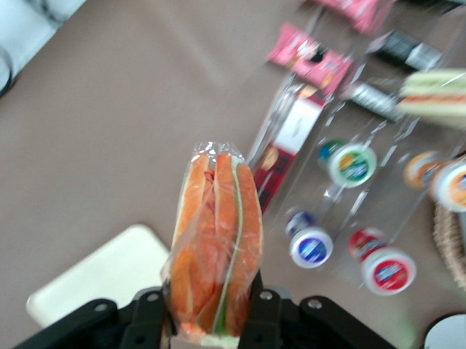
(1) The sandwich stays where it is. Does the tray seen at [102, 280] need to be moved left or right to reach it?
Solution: right
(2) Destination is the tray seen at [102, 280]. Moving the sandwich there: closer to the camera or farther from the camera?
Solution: farther
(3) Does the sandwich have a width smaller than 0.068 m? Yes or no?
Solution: yes
